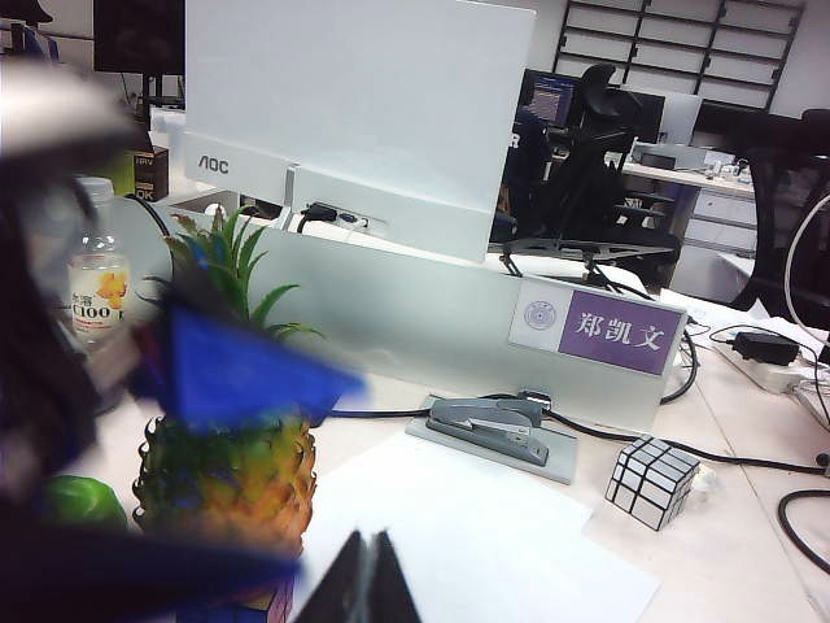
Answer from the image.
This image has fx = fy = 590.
How far must the fingertips go to be at the pineapple at x=237, y=487? 23.8cm
